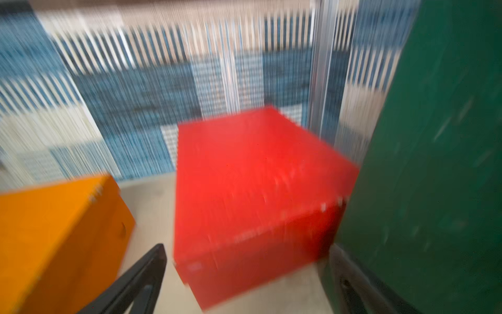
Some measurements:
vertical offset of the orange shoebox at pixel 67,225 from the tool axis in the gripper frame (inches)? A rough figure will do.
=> It's 3 inches down in the gripper's frame.
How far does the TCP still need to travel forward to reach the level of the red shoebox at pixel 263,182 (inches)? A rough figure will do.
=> Roughly 6 inches ahead of the tips.
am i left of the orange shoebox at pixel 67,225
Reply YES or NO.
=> NO
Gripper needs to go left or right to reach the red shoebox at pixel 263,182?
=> Hmm, right.
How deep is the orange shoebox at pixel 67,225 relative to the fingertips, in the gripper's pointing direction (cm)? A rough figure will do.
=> Approx. 9 centimetres.
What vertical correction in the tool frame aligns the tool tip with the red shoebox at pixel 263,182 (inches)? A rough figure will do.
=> It's 2 inches down.
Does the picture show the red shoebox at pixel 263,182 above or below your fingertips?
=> The red shoebox at pixel 263,182 appears above the fingertips in the picture.
